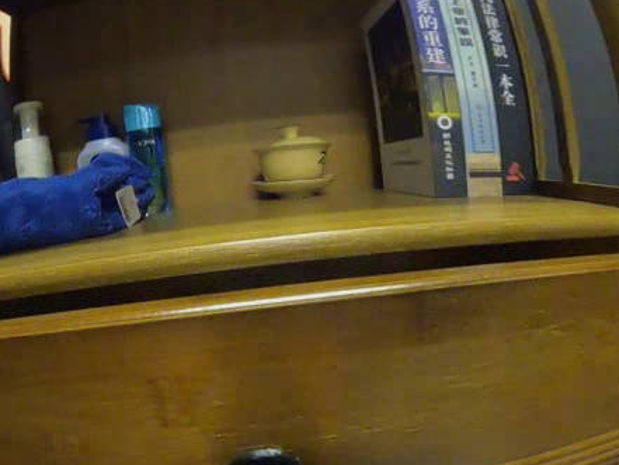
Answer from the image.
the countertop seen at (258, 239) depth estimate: 20.8 centimeters.
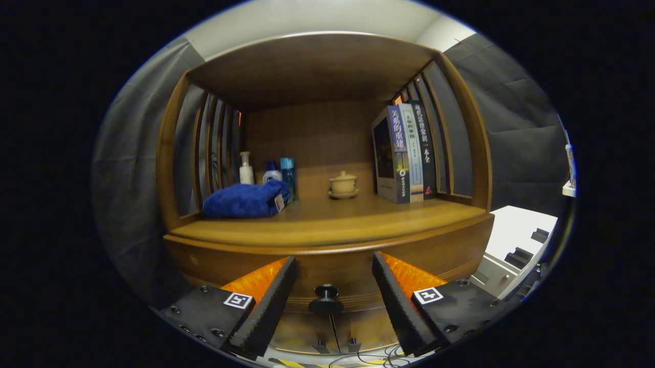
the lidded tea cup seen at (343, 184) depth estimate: 44.7 centimeters.
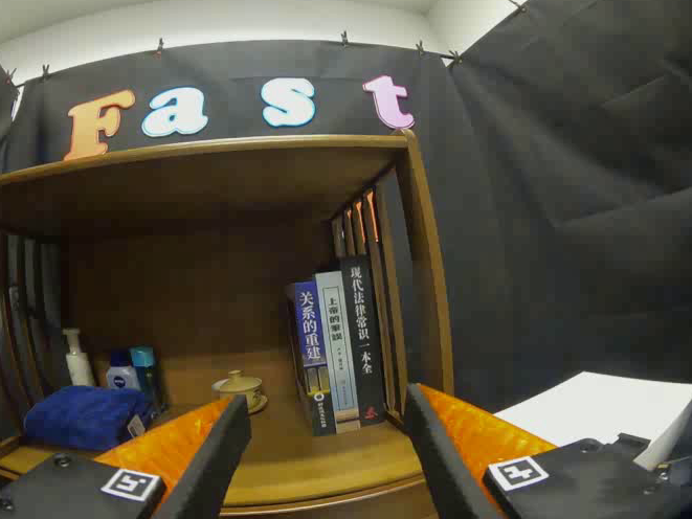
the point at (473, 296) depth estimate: 107.0 centimeters.
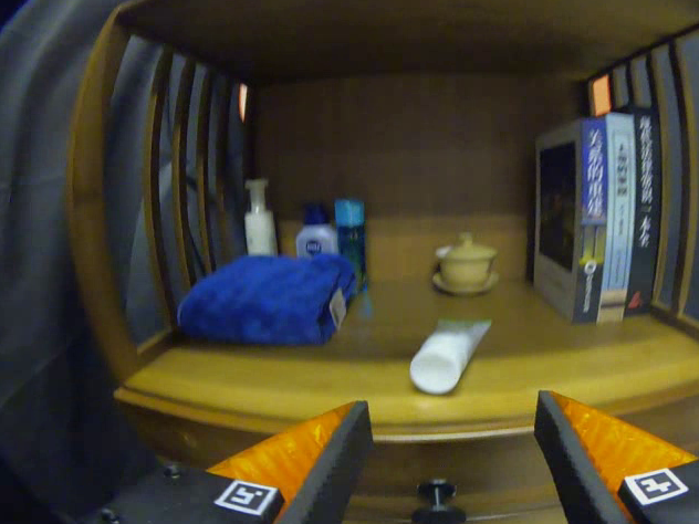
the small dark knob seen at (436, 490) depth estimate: 20.9 centimeters.
